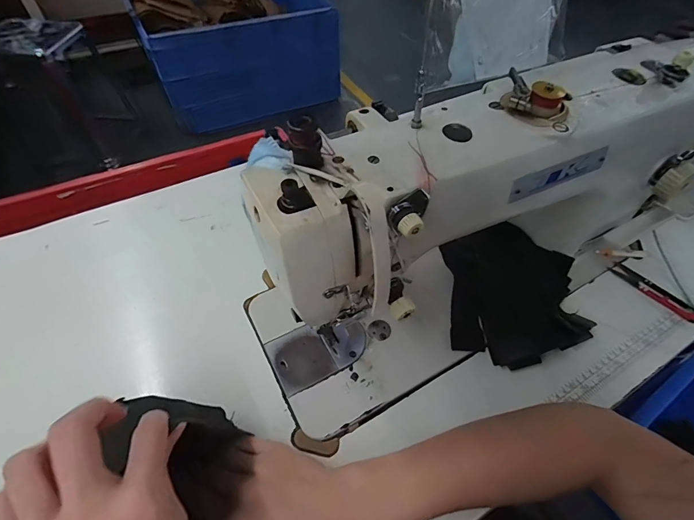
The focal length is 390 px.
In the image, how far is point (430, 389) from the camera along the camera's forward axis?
37.7 centimetres

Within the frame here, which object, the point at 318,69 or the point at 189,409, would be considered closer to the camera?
the point at 189,409

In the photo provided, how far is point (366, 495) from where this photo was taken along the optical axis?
10.96 inches

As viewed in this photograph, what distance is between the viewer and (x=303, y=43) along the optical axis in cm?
210.0

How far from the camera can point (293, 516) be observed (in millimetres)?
274

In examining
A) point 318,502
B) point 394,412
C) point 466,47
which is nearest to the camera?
point 318,502

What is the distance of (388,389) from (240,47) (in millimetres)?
2057

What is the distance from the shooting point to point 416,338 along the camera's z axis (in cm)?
41.6

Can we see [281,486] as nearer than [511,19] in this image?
Yes

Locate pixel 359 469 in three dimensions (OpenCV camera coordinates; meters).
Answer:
(0.010, 0.158, 0.293)

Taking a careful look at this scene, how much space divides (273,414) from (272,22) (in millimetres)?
2121

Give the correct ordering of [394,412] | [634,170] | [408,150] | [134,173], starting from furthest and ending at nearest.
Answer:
[134,173] → [634,170] → [394,412] → [408,150]

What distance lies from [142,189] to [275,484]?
3.330 ft

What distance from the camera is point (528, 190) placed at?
28.8 cm

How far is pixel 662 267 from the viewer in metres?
0.450

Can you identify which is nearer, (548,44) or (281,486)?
(281,486)

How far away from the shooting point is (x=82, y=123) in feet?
5.722

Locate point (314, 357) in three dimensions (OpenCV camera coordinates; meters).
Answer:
(-0.032, 0.100, 0.399)

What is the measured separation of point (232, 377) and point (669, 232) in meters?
0.613

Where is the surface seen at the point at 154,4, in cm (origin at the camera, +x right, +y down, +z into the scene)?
(-89.0, -119.8, 190.8)

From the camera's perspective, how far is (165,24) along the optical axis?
6.123 ft

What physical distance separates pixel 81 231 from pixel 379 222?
48.3 centimetres

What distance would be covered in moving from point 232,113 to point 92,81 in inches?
23.38
